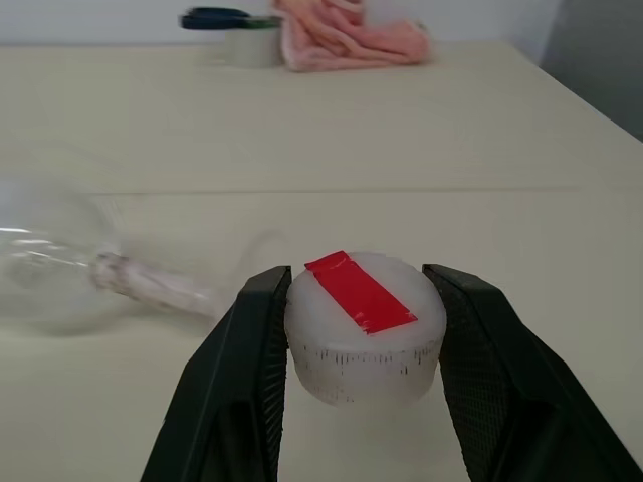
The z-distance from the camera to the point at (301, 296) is 9 centimeters.
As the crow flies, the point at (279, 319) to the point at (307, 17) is 51 centimeters.
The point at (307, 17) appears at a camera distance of 49 centimeters.
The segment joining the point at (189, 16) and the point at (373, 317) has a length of 55 centimeters.
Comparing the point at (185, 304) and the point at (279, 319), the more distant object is the point at (185, 304).
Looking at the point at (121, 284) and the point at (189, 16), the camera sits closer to the point at (121, 284).
